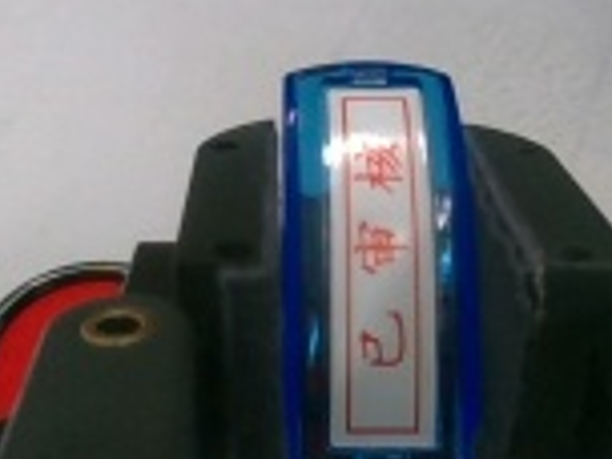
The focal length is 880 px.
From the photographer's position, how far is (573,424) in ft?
0.294

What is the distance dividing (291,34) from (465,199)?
0.232 meters

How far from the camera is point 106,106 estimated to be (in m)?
0.295

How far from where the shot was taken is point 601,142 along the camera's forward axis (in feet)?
1.011

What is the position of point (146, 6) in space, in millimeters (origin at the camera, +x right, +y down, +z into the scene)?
(-58, -81, 324)

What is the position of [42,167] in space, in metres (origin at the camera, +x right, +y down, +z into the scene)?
(-0.083, -0.019, 0.277)

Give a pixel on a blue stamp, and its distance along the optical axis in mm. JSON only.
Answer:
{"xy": [376, 291], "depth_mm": 100}

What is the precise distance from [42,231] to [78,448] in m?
0.210

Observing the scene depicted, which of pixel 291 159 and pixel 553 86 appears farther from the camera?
pixel 553 86

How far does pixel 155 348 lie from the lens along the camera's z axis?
7.7 cm

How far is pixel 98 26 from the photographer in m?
0.316

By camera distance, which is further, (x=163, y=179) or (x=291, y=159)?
(x=163, y=179)

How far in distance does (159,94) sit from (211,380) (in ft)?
0.734

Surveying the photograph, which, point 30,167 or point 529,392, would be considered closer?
point 529,392

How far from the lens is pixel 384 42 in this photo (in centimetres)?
32.6

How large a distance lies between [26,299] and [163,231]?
0.160 feet

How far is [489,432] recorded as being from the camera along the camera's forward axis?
3.82 inches

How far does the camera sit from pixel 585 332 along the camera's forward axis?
0.280 ft
